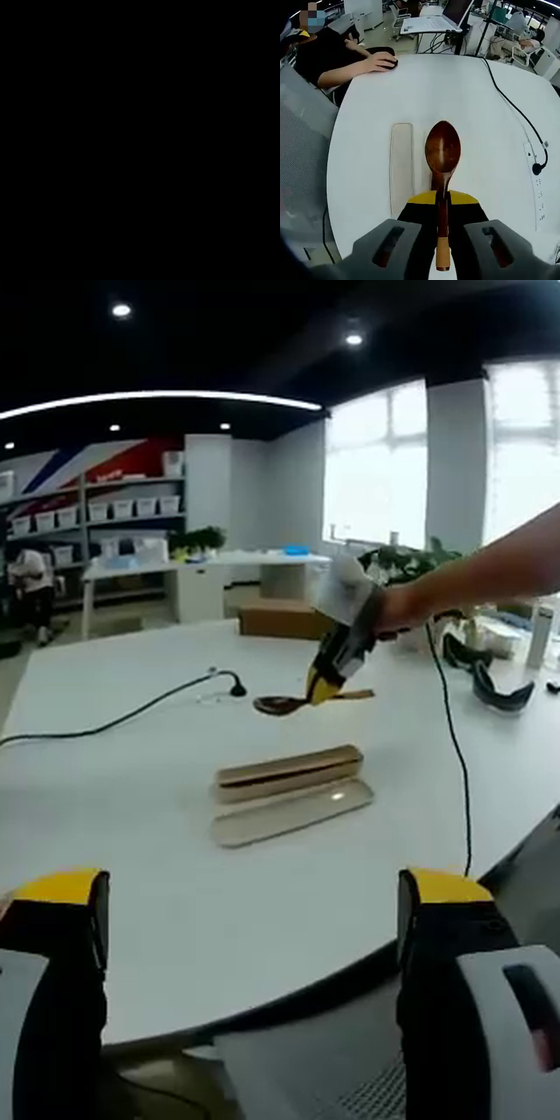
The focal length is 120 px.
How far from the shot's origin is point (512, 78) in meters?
0.395

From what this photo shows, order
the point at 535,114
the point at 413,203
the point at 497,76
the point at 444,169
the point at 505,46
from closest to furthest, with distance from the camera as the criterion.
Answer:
the point at 413,203 → the point at 444,169 → the point at 535,114 → the point at 497,76 → the point at 505,46

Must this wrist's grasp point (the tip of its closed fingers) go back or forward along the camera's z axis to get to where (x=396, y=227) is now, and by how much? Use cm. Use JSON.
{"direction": "back", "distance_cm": 6.8}

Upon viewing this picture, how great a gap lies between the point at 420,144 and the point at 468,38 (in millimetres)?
1889

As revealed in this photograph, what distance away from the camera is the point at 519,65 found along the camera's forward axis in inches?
60.02

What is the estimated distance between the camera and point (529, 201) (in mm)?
203

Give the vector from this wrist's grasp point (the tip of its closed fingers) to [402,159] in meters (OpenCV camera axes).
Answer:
(-0.073, -0.009, 0.150)

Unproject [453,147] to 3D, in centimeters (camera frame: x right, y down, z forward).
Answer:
(3.7, 0.9, 13.2)

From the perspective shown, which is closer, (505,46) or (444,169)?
(444,169)

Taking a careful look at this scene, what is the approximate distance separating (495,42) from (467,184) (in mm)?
1988

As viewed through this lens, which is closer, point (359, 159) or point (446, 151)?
point (446, 151)

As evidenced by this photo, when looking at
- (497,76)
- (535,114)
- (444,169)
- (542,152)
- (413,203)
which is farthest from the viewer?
(497,76)

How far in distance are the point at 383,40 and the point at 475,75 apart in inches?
121.20

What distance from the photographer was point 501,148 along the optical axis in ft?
0.888

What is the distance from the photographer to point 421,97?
34.5 cm

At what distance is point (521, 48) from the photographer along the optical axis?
0.992 m

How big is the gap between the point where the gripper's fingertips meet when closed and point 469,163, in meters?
0.158

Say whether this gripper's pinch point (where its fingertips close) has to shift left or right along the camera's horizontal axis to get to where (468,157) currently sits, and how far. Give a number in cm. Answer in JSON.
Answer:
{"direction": "right", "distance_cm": 7.9}

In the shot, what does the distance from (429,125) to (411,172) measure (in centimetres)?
12.6

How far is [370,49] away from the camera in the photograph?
0.808 meters

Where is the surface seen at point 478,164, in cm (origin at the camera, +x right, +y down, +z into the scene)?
(13.5, 5.9, 26.0)

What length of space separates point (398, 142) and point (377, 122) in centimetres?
8.7

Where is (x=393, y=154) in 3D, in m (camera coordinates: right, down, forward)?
(-0.061, 0.033, 0.280)

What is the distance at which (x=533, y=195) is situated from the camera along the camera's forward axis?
0.206 m

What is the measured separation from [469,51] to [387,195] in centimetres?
207.3

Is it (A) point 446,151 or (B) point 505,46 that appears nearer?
(A) point 446,151

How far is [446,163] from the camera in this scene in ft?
0.416
